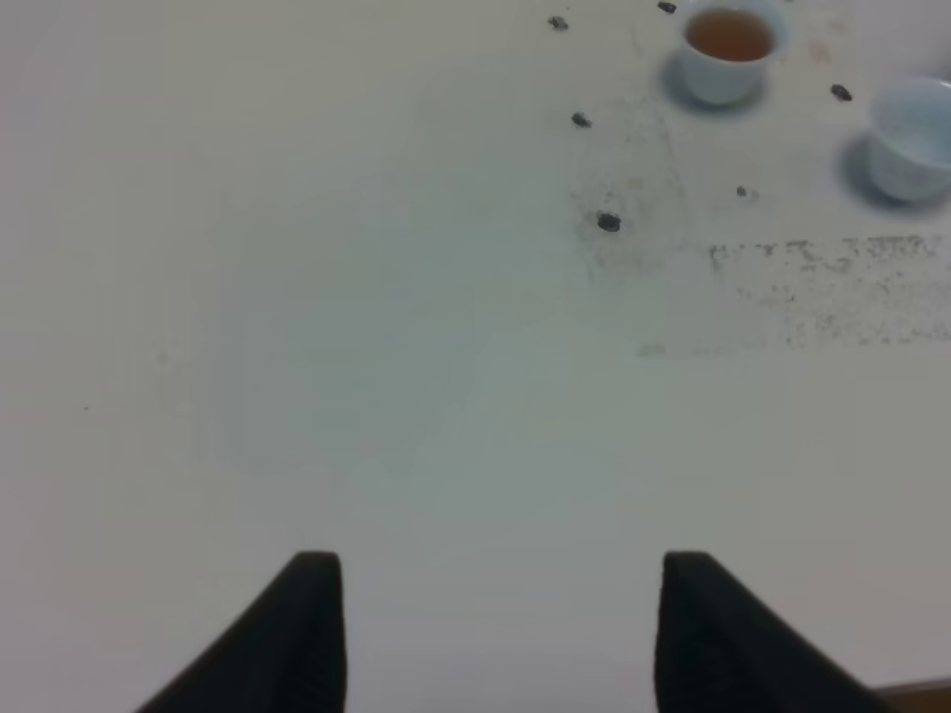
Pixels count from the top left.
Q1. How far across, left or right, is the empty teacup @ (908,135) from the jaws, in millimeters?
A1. Right by 206 millimeters

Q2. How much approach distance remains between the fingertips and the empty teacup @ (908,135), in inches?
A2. About 13.7 inches

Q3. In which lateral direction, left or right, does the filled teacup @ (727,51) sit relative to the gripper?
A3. Right

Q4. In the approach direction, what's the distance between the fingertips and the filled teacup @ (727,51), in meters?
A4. About 0.391 meters

